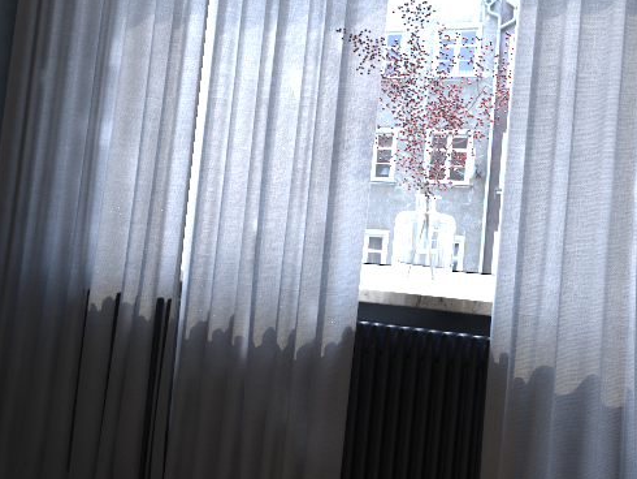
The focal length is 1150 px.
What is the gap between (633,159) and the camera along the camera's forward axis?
2739 mm

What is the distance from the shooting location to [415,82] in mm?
3295

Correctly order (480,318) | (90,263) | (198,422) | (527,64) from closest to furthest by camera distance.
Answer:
(527,64), (480,318), (198,422), (90,263)

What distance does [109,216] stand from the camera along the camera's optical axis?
3875 millimetres

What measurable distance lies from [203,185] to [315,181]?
0.44m

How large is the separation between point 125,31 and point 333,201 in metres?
1.10

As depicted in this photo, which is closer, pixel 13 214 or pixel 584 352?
pixel 584 352

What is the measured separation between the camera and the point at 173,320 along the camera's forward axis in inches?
143

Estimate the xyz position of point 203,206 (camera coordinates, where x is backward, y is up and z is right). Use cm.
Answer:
(-358, 10, -35)

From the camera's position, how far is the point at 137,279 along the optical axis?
3.82m

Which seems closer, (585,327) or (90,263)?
(585,327)

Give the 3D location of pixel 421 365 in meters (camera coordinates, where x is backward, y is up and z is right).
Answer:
(-3.18, -0.34, 0.28)

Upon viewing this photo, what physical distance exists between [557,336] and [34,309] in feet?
6.63

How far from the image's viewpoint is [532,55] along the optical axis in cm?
297

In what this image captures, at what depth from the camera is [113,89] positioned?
398cm

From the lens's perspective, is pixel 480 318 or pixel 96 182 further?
pixel 96 182

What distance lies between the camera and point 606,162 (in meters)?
2.83

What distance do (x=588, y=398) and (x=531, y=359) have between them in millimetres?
171

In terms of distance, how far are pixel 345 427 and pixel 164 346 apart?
73 centimetres

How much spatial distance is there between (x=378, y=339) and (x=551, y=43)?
0.95 meters

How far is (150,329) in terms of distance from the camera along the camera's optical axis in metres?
3.73

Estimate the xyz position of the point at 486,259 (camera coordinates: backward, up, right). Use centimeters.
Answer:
(-345, -6, 51)

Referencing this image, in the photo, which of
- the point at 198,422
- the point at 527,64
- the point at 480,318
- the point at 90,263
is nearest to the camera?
the point at 527,64
